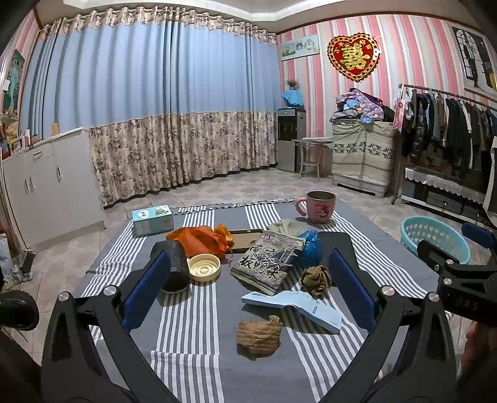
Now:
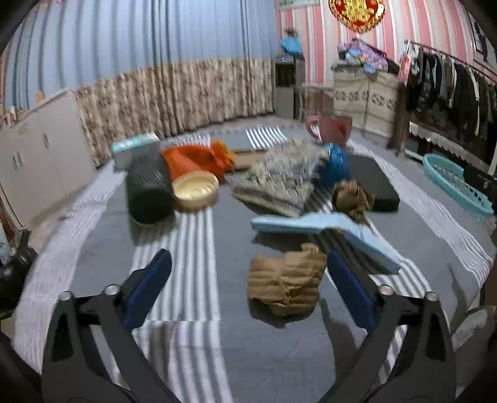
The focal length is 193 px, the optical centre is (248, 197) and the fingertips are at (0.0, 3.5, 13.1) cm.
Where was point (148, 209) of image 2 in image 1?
[172, 283]
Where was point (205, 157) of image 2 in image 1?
[210, 241]
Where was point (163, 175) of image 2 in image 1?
[181, 259]
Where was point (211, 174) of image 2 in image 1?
[215, 256]
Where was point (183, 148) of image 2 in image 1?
[193, 230]
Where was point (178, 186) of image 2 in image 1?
[191, 264]
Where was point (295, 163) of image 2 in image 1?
[277, 251]
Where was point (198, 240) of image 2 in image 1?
[206, 305]
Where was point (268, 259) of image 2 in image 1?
[248, 323]
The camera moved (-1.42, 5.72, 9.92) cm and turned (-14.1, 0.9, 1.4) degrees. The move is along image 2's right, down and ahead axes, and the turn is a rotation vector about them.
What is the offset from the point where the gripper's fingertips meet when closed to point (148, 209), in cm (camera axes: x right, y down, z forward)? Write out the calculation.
Same point in image 1: (172, 283)
Lens distortion: too large to triangulate
Estimated depth ≈ 18.9 cm
Right of the camera ≈ -10.8 cm
Down from the camera ≈ 1.3 cm
Offset = (right, down, depth) - fingertips = (-10.8, 1.3, 18.9) - (0.0, 3.5, 13.1) = (-10.8, -2.2, 5.8) cm
Between the fingers? no
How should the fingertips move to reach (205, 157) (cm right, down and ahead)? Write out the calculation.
Same point in image 1: (210, 241)
Lens distortion: too large to triangulate
Estimated depth ≈ 27.7 cm
Right of the camera ≈ -6.4 cm
Down from the camera ≈ -6.0 cm
Offset = (right, down, depth) - fingertips = (-6.4, -6.0, 27.7) - (0.0, 3.5, 13.1) = (-6.4, -9.5, 14.6) cm
Between the fingers? no
